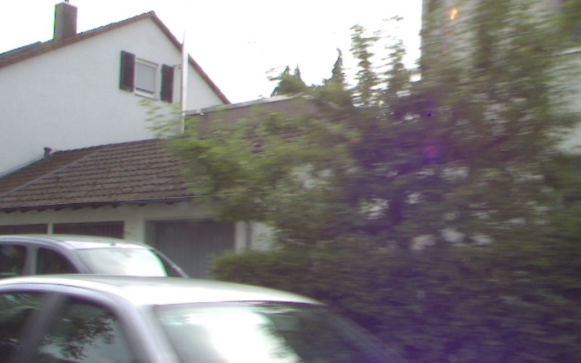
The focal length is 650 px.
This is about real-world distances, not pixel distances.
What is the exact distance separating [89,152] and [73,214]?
4816 millimetres

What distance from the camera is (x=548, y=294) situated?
15.8 feet

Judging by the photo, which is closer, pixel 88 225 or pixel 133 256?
pixel 133 256

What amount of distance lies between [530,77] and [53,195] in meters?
12.0

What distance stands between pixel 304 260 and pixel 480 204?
174 cm

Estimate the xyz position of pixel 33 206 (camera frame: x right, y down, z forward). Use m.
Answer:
(-5.09, 0.53, 14.12)

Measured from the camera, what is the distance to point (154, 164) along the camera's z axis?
48.0ft

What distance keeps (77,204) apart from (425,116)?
9545 mm

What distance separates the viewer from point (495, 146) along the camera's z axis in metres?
5.36

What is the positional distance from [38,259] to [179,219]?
10.5ft

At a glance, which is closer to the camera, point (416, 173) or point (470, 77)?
point (470, 77)

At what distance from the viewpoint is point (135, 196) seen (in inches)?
481

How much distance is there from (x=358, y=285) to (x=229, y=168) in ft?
5.81

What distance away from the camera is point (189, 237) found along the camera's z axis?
12.0 metres

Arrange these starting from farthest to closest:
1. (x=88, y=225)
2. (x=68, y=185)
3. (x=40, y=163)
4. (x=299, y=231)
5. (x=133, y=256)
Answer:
(x=40, y=163) > (x=68, y=185) > (x=88, y=225) > (x=133, y=256) > (x=299, y=231)

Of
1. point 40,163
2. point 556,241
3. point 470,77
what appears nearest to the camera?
point 556,241

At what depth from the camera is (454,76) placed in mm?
5630

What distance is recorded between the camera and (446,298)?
4894 mm

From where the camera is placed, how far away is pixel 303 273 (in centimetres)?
592

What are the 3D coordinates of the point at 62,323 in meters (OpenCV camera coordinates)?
(-0.91, 0.56, 2.80)

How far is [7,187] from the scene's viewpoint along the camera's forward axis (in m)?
17.5

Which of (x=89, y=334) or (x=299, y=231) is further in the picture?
(x=299, y=231)

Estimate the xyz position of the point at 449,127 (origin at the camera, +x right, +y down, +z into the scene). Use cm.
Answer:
(157, -52, 627)
